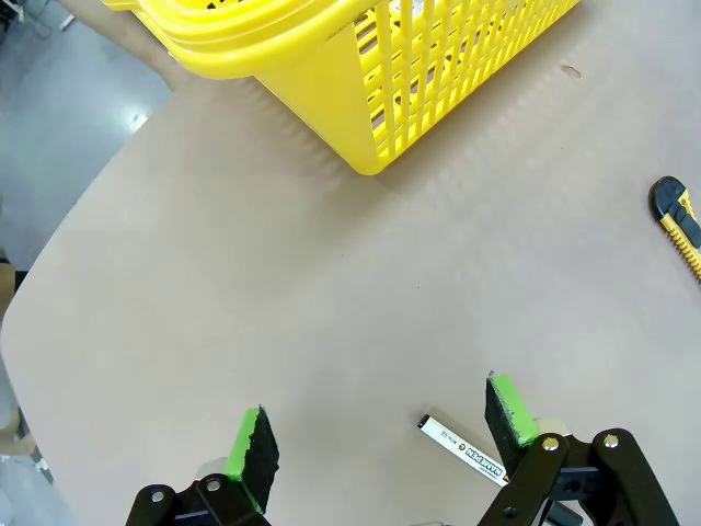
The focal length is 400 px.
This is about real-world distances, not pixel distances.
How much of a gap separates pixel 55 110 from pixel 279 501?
2402 mm

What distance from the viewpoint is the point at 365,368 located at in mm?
242

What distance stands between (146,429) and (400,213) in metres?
0.25

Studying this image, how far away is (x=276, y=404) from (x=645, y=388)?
0.822 ft

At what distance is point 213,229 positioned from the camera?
0.28m

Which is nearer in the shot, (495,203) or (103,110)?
(495,203)

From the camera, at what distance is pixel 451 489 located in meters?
0.22

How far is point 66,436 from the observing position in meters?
0.28

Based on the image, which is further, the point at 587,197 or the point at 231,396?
the point at 231,396

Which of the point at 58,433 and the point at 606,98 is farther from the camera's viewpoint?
the point at 58,433

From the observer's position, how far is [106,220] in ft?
0.99

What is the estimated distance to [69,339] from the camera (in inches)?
11.66

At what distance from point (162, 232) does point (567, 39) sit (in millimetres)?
359

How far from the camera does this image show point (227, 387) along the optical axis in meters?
0.26

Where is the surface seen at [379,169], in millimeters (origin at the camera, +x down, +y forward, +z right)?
(-63, 250, 19)

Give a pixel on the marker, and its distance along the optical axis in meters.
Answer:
(462, 448), 0.222 meters

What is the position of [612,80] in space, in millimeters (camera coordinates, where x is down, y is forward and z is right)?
(-144, 234, 204)

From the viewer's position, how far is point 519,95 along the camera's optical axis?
0.811 feet

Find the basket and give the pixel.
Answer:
[362,66]
